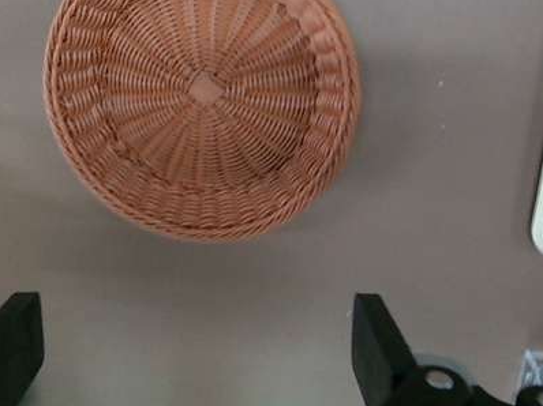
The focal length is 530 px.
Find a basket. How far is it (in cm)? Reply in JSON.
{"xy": [202, 70], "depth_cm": 51.6}
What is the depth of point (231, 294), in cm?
60.6
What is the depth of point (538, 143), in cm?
51.1
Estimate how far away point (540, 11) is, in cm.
47.6
